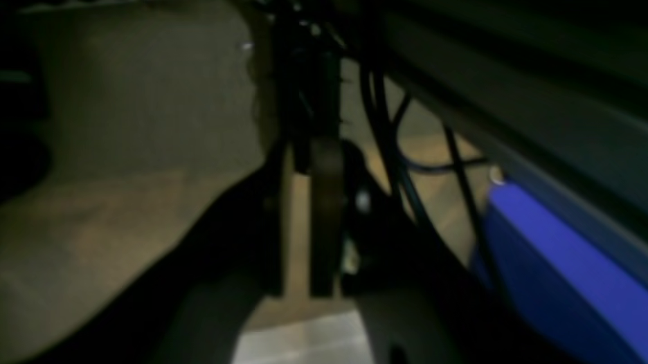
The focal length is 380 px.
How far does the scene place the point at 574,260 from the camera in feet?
0.375

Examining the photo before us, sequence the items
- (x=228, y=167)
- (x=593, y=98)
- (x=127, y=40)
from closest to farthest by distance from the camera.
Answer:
(x=593, y=98)
(x=127, y=40)
(x=228, y=167)

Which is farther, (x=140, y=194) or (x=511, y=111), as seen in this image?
(x=140, y=194)

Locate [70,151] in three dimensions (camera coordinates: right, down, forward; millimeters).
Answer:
(-465, -56, 667)

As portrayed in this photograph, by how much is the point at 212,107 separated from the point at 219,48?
0.110 meters

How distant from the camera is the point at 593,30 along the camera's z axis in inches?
4.10

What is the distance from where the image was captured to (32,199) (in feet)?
2.284

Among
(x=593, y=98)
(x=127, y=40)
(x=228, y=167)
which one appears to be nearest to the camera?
(x=593, y=98)

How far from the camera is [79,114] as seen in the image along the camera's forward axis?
63.7 cm

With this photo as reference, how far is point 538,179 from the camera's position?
13.1 centimetres

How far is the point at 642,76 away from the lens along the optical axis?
0.095m

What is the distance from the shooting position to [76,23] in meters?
0.562

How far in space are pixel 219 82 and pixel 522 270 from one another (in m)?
0.636

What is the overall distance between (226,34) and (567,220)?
2.033ft

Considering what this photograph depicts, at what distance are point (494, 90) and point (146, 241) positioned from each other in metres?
0.834

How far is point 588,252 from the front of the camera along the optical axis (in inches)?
4.52

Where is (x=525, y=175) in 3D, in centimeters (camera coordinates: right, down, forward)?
(7.1, -0.2, 13.6)

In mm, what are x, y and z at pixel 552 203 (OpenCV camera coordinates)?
(76, 7, 129)

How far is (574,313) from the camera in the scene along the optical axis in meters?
0.110

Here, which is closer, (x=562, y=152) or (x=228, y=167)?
(x=562, y=152)

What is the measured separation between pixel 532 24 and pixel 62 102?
0.717 m

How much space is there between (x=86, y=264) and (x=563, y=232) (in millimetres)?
929

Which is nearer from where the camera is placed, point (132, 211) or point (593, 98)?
point (593, 98)
